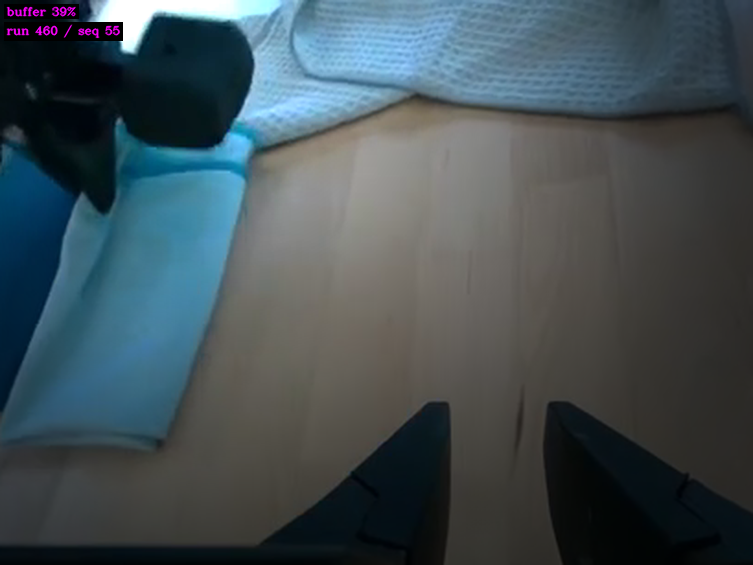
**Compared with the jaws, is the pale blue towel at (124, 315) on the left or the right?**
left

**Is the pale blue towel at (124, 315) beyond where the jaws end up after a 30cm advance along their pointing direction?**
no

